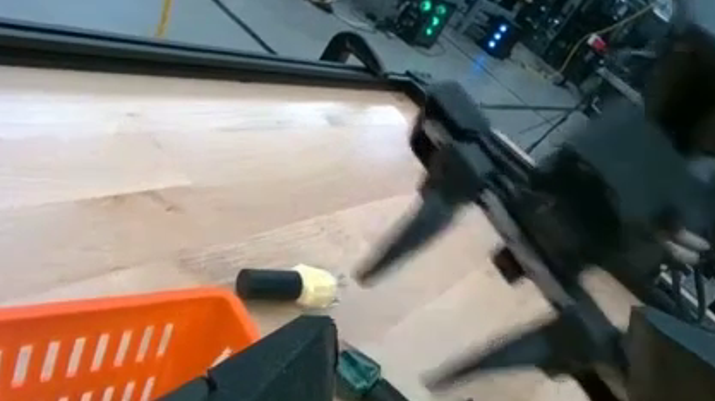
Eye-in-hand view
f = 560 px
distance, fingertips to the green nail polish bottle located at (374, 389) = 18 cm
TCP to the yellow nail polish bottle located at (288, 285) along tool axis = 17 cm
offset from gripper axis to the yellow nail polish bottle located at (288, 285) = Left by 8 cm / down by 7 cm
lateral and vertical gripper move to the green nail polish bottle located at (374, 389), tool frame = Left by 4 cm / down by 11 cm
